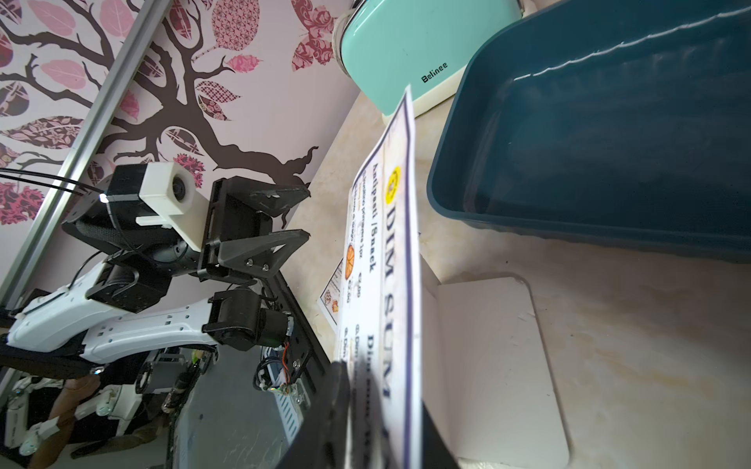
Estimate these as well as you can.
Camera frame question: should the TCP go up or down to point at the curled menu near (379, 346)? Up
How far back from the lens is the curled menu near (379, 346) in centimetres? 7.7 cm
